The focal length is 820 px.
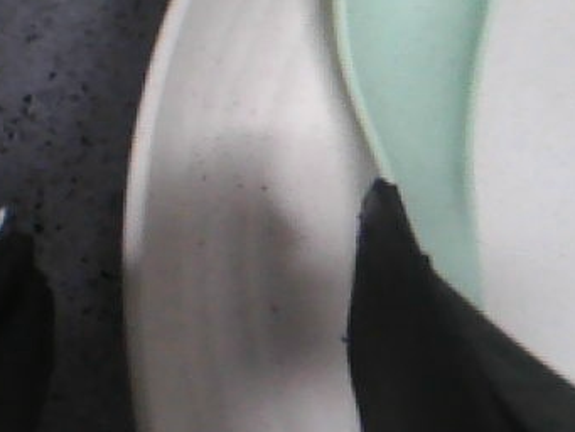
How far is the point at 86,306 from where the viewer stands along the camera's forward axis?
0.148 metres

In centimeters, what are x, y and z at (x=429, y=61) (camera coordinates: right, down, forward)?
(2.7, -2.9, 15.7)

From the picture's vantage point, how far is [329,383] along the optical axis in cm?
16.8

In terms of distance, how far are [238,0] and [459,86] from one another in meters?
0.049

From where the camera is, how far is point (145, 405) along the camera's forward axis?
14.0 cm

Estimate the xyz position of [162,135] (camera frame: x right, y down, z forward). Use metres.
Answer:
(-0.019, -0.012, 0.128)

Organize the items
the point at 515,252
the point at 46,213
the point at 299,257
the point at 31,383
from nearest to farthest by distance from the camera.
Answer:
the point at 31,383 < the point at 46,213 < the point at 299,257 < the point at 515,252

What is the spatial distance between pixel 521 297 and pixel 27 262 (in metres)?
0.116

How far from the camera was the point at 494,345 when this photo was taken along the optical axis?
95 mm

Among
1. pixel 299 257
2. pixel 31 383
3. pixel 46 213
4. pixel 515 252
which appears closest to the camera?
pixel 31 383

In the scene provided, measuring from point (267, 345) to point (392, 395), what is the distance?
0.173 feet

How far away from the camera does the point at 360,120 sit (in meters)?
0.170

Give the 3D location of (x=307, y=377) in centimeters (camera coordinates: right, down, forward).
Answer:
(0.4, 3.1, 16.6)

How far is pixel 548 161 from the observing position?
0.631ft

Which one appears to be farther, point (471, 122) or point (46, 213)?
point (471, 122)

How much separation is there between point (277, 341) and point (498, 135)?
6.8 centimetres

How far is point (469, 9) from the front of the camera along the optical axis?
6.20 inches

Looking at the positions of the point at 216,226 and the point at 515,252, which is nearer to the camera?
the point at 216,226

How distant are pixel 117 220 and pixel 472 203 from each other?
78 mm

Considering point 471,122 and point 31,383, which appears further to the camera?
point 471,122

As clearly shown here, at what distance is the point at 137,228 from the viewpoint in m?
0.130

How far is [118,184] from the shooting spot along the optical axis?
0.150 m

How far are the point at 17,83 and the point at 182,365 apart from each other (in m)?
0.057
